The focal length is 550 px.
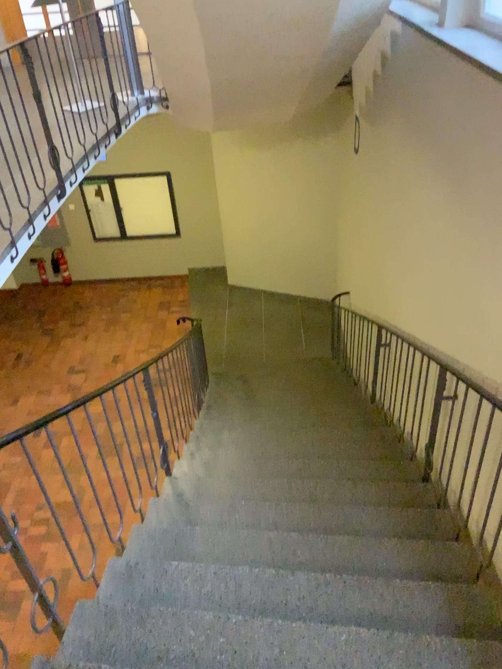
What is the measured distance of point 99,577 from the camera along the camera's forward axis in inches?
90.5

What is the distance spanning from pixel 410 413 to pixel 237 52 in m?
2.60

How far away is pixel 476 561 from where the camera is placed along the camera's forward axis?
8.16 ft

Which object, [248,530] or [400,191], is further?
[400,191]

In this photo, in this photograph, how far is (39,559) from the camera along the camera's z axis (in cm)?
191

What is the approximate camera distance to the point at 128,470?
9.14 feet

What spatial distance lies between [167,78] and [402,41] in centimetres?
170

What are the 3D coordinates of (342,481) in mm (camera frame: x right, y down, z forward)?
(567, 940, 3375)

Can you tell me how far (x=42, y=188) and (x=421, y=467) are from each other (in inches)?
119

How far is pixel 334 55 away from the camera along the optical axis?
3752 mm

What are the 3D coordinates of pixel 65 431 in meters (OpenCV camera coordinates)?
(-0.71, 0.40, 2.12)

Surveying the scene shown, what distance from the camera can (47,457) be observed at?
6.61ft

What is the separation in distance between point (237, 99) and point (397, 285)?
197 cm

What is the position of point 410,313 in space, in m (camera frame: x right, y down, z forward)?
(1.13, -0.10, 3.87)

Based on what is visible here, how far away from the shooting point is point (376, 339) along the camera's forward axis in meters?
4.80

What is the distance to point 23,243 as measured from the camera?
133 inches

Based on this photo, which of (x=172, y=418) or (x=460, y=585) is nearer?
(x=460, y=585)

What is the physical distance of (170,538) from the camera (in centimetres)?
269

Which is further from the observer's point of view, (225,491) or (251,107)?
(251,107)

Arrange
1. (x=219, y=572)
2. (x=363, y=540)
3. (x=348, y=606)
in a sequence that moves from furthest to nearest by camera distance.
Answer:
(x=363, y=540)
(x=219, y=572)
(x=348, y=606)

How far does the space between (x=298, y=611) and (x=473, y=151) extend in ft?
7.09

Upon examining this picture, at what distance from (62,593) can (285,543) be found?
104cm

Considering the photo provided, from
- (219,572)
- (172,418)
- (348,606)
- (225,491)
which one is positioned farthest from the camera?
(172,418)
